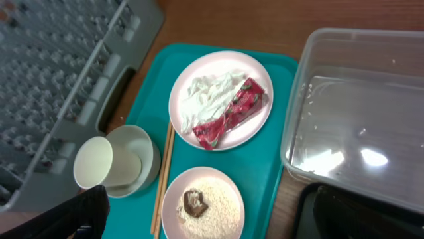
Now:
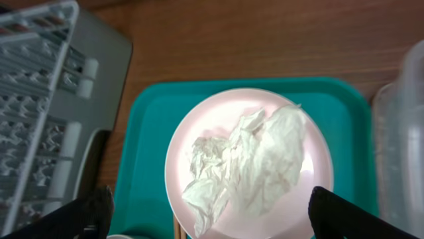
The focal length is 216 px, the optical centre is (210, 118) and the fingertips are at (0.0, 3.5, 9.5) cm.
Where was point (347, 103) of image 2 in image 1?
[292, 73]
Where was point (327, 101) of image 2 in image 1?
[282, 71]
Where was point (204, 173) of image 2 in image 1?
[195, 94]
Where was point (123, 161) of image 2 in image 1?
[140, 92]
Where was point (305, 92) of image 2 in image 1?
[271, 64]
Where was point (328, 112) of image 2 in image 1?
[282, 78]
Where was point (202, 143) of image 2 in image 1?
[198, 81]
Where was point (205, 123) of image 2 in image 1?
[204, 69]
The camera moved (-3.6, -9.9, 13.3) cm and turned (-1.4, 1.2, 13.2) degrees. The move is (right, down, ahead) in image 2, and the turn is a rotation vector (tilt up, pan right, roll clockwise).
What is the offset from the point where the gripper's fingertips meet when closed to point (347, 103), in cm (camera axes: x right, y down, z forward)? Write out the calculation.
Same point in image 1: (292, 73)
Lens distortion: small
Corrected for the turn = (292, 73) rotated by (1.4, -1.2, -13.2) degrees = (274, 51)
Shift in x = 274 - 347 = -73 px
Pixels from centre = 274 - 210 = 64 px
Depth = (focal length · move right - pixels from centre · move ahead) / shift = (216 · (-3.6) - 64 · 13.3) / (-73) = (-777.6 - 851.2) / (-73) = -1628.8 / (-73) = 22.3 cm
Right of the camera ≈ 14.4 cm
Down from the camera ≈ -1.6 cm
Offset = (right, down, depth) - fingertips = (14.4, -1.6, 22.3) - (0.0, 3.5, 9.5) = (14.4, -5.1, 12.8) cm
Would the fingertips close on that exact spot? no
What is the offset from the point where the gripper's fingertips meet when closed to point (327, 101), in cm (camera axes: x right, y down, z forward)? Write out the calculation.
Same point in image 1: (282, 71)
Lens distortion: small
Corrected for the turn = (282, 71) rotated by (1.4, -1.2, -13.2) degrees = (264, 51)
Shift in x = 264 - 327 = -63 px
Pixels from centre = 264 - 210 = 54 px
Depth = (focal length · move right - pixels from centre · move ahead) / shift = (216 · (-3.6) - 54 · 13.3) / (-63) = (-777.6 - 718.2) / (-63) = -1495.8 / (-63) = 23.7 cm
Right of the camera ≈ 13.0 cm
Down from the camera ≈ -1.9 cm
Offset = (right, down, depth) - fingertips = (13.0, -1.9, 23.7) - (0.0, 3.5, 9.5) = (13.0, -5.4, 14.2) cm
Would the fingertips close on that exact spot? no
